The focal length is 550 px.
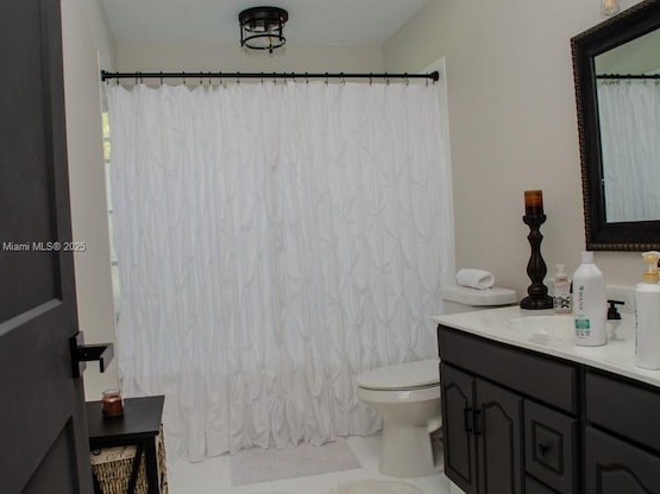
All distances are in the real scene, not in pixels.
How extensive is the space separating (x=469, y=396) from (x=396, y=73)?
2.28m

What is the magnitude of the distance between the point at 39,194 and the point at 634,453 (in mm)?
1379

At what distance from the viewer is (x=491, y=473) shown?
1932 mm

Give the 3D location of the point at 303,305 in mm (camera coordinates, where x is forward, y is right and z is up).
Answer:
(2955, -140, -315)

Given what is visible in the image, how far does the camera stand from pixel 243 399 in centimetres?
293

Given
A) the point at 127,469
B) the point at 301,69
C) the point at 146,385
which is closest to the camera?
the point at 127,469

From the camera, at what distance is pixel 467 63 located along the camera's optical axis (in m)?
2.82

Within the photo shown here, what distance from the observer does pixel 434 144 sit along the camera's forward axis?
311 cm

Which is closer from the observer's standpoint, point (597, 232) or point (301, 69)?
point (597, 232)

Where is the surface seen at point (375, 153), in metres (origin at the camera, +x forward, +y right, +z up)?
(3.02, 0.25, 0.51)

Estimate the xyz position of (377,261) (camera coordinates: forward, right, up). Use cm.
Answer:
(303, 26, -8)

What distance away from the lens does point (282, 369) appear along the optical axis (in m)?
2.96

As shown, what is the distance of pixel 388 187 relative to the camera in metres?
3.04

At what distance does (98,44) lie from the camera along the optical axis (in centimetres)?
263

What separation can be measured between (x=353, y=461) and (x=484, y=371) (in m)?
1.16

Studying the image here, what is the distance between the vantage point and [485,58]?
2.66 meters

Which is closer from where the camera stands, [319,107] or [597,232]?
[597,232]

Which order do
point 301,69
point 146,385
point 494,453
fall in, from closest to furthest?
point 494,453 → point 146,385 → point 301,69

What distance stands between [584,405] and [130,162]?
225cm

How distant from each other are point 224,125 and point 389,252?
1111 mm

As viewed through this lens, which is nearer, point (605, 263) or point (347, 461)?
point (605, 263)

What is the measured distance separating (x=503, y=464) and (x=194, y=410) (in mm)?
1651

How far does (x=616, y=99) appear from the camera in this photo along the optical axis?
1948 mm
